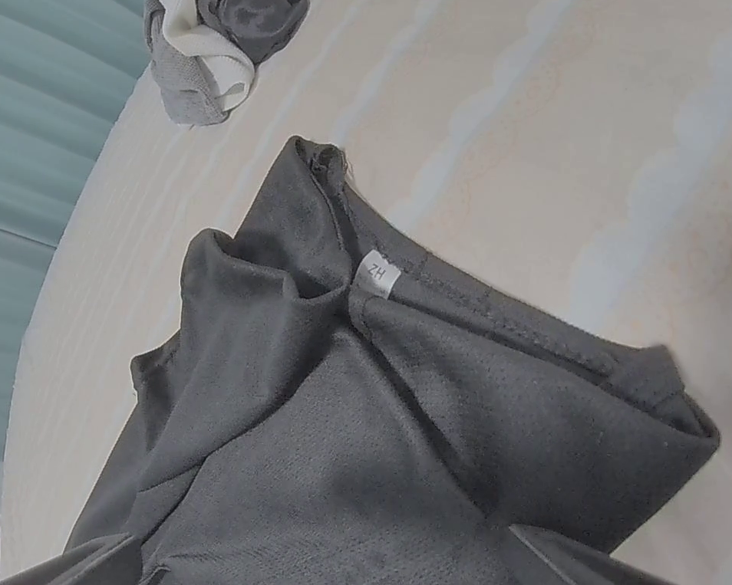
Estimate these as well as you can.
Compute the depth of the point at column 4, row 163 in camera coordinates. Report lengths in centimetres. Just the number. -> 113.6
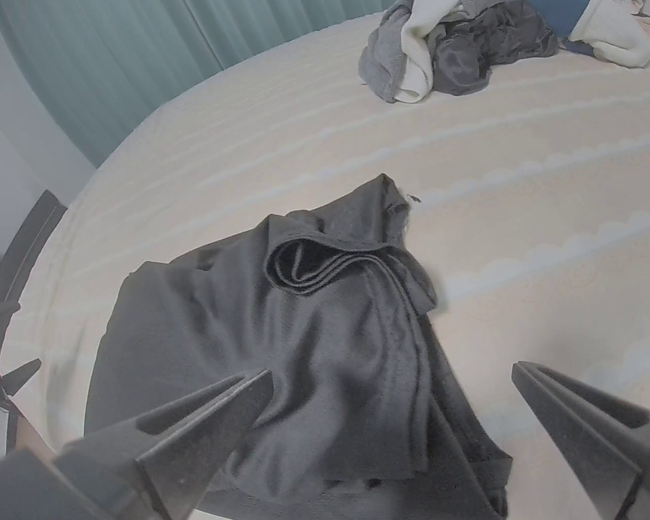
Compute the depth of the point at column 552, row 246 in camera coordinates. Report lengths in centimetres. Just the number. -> 12.3
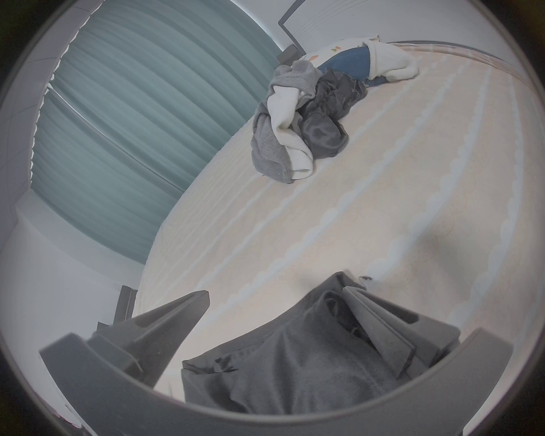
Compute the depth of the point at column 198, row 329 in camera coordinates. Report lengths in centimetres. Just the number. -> 20.3
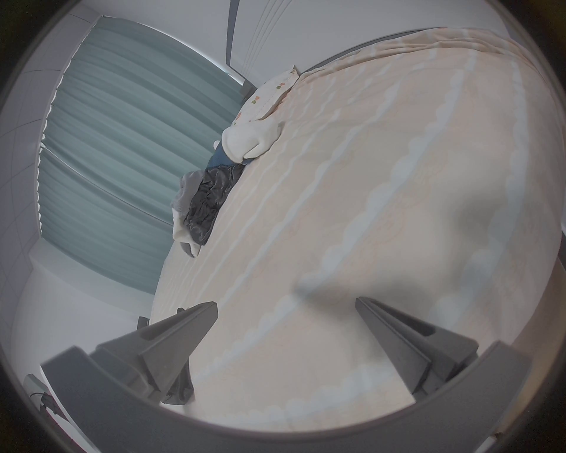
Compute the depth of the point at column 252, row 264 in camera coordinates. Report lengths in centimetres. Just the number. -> 19.0
